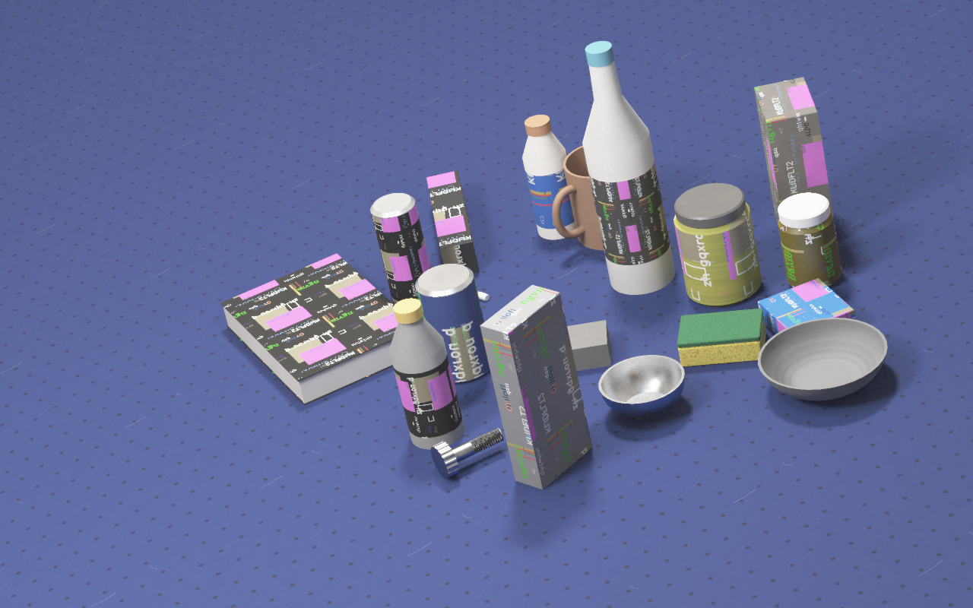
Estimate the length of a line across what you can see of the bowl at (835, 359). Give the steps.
True span ≈ 13.4 cm
Edges: (758, 359), (884, 359)
Span in pixels = 884 - 758 = 126 px
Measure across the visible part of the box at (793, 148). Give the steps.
True span ≈ 13.1 cm
Edges: (782, 82), (801, 193)
Span in pixels = √((801 - 782)² + (193 - 82)²) = 113 px
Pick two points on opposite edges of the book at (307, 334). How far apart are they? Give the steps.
True span ≈ 16.6 cm
Edges: (256, 356), (388, 300)
Span in pixels = √((388 - 256)² + (356 - 300)²) = 143 px
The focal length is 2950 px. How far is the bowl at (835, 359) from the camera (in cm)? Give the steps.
Depth = focal length · true span / span in pixels = 2950 · 13.4 / 126 = 313.7 cm
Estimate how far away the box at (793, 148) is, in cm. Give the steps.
Depth = focal length · true span / span in pixels = 2950 · 13.1 / 113 = 342.0 cm
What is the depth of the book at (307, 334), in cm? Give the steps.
Depth = focal length · true span / span in pixels = 2950 · 16.6 / 143 = 342.4 cm
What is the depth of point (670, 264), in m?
3.395
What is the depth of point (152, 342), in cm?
351.0
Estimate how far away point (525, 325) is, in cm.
300.9
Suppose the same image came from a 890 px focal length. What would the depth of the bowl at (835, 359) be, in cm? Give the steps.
Depth = focal length · true span / span in pixels = 890 · 13.4 / 126 = 94.7 cm
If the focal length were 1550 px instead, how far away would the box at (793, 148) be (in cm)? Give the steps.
Depth = focal length · true span / span in pixels = 1550 · 13.1 / 113 = 179.7 cm
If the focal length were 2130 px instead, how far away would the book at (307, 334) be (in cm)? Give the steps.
Depth = focal length · true span / span in pixels = 2130 · 16.6 / 143 = 247.3 cm
